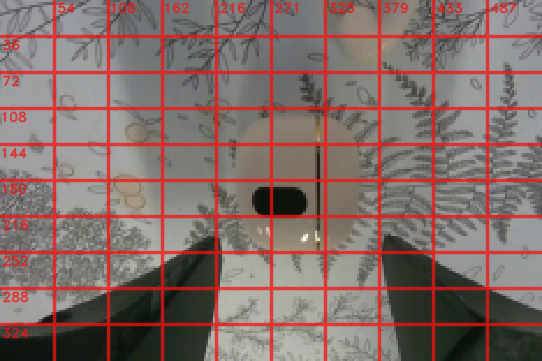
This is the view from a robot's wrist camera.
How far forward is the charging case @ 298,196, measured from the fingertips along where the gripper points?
0.6 centimetres or so.
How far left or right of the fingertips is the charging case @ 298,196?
Around 0.1 centimetres left.
